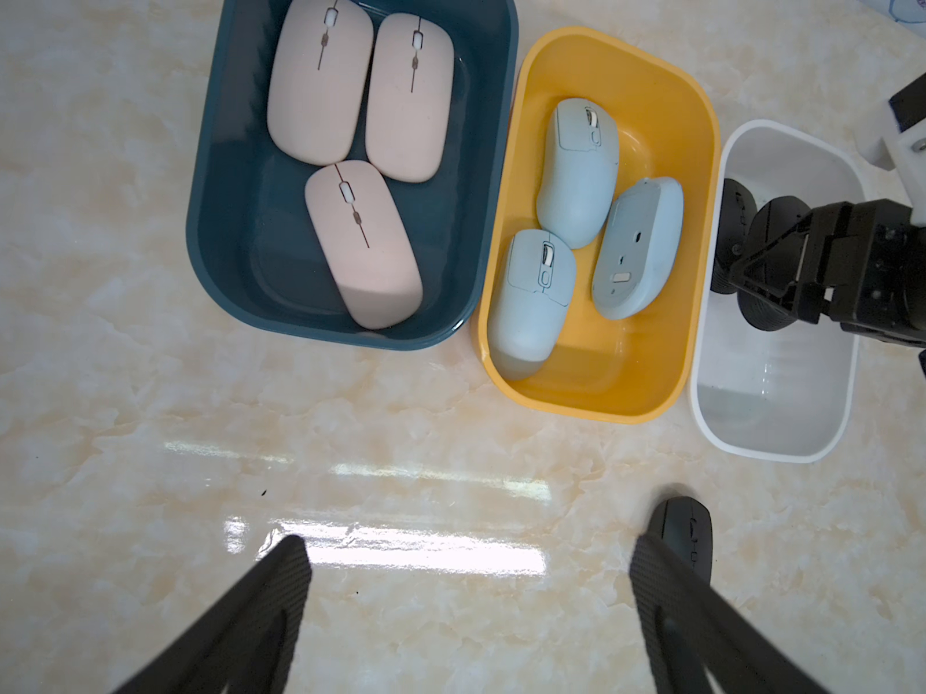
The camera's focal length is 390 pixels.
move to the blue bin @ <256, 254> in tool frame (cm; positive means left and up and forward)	[+14.8, +1.7, +19.9]
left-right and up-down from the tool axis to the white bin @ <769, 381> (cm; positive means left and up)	[-28.8, -11.7]
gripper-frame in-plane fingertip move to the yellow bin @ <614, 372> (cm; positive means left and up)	[-12.1, -8.6]
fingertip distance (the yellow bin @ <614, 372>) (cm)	26.9
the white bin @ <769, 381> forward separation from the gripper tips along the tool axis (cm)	25.8
